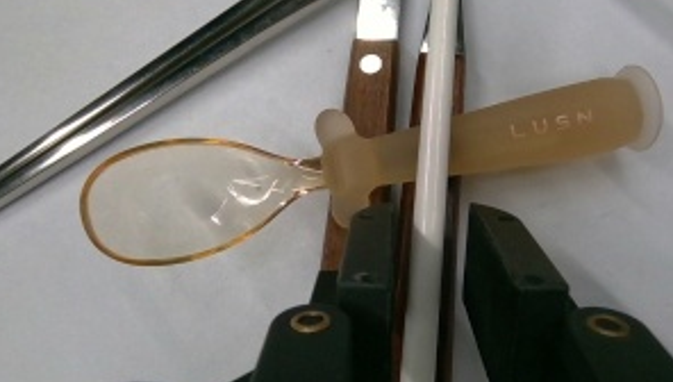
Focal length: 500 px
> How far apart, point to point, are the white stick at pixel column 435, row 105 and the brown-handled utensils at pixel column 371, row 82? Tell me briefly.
Just about 2.5 cm.
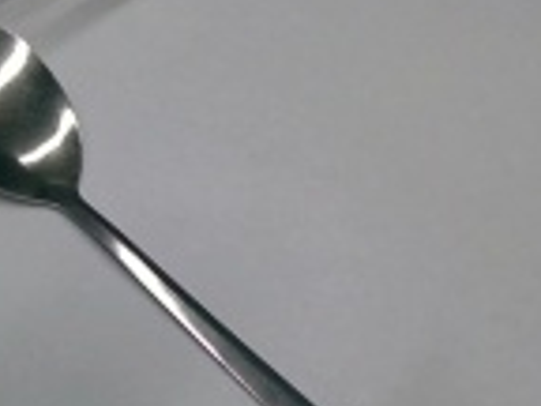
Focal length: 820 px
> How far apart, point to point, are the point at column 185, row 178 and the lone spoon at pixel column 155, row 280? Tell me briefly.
Just about 3.4 cm.
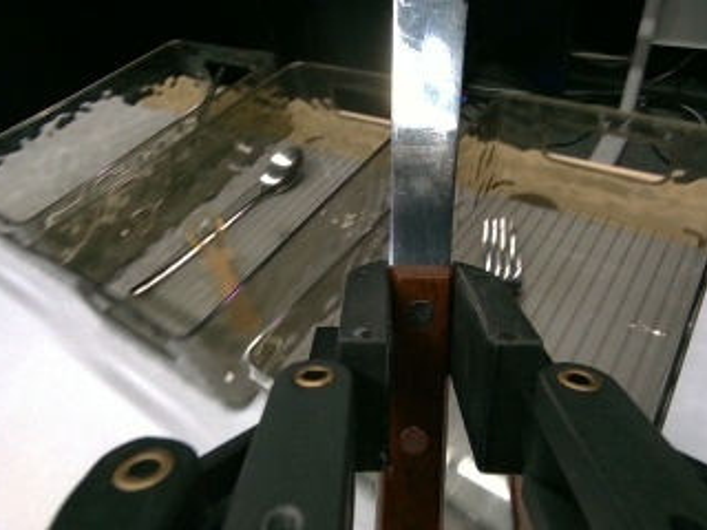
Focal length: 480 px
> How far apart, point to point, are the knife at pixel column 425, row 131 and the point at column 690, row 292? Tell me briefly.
Just about 27.6 cm.
